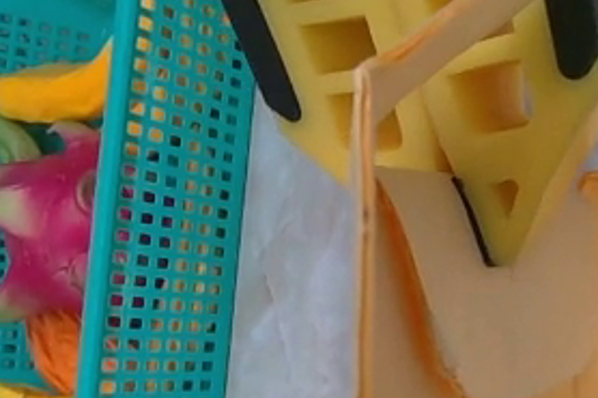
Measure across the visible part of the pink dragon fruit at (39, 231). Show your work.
True span ≈ 8.7 cm
Edges: (29, 160), (52, 309)
Span in the image = sqrt((52 - 29)^2 + (309 - 160)^2) = 151 px
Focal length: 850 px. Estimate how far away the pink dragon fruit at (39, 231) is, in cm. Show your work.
Distance from the camera = focal length * true span / span in the image = 850 * 8.7 / 151 = 49.0 cm
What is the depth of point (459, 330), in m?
0.123
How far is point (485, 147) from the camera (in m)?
0.122
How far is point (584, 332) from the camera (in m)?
0.171
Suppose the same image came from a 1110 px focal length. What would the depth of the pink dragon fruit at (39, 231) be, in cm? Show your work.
Distance from the camera = focal length * true span / span in the image = 1110 * 8.7 / 151 = 64.0 cm
